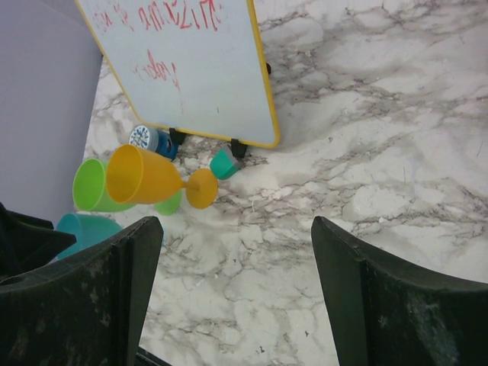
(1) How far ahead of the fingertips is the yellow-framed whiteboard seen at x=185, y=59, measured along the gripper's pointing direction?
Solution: 33.7 cm
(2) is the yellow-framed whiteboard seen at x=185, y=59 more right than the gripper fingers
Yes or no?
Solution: No
